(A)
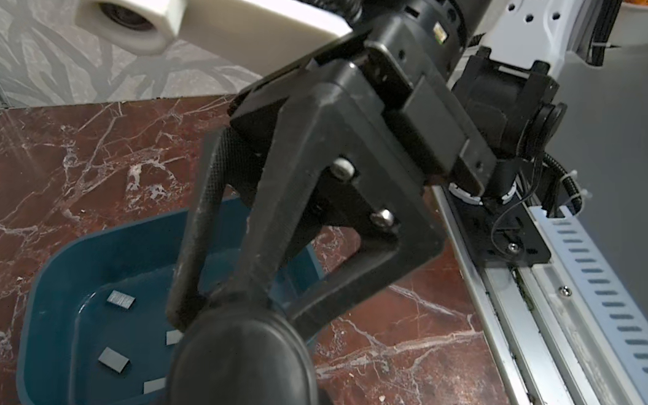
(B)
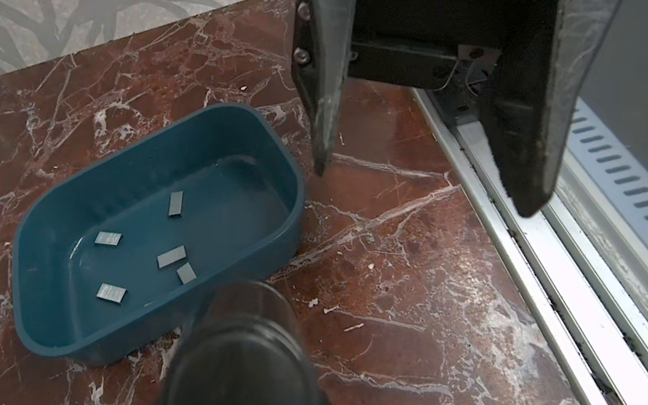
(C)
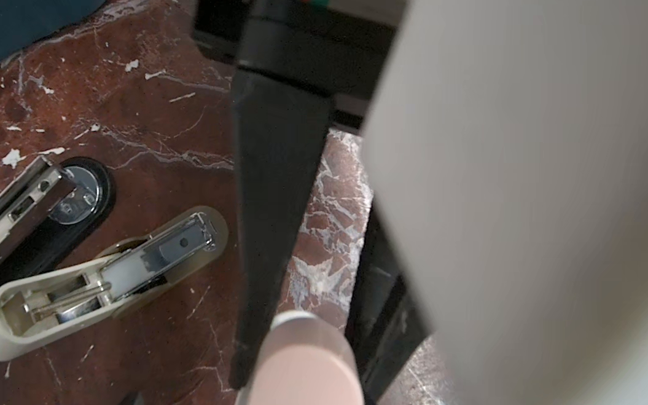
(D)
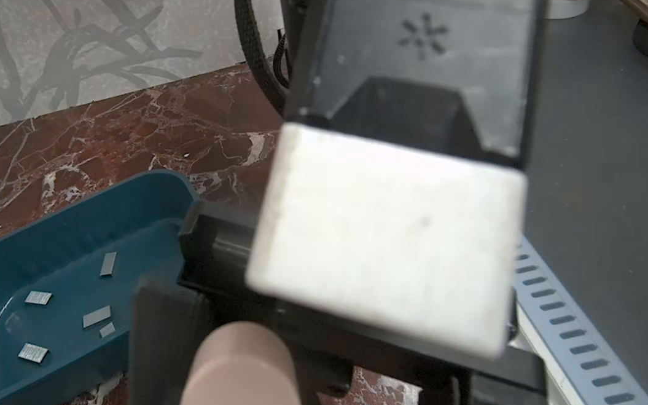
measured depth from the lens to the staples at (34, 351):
34.6 cm
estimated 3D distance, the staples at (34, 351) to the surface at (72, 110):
42.2 cm
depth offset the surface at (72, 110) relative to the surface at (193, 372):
55.1 cm
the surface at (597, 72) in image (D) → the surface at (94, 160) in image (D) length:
65.6 cm
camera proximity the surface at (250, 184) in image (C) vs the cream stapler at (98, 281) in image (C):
The surface at (250, 184) in image (C)
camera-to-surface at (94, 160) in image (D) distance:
53.4 cm
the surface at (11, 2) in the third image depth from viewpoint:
17.1 cm
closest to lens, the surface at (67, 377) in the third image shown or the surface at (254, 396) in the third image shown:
The surface at (254, 396) in the third image shown
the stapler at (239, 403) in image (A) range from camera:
7.0 cm
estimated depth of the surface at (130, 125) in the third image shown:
21.4 cm
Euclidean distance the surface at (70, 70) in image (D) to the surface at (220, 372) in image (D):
78.0 cm
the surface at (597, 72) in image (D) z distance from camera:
56.7 cm
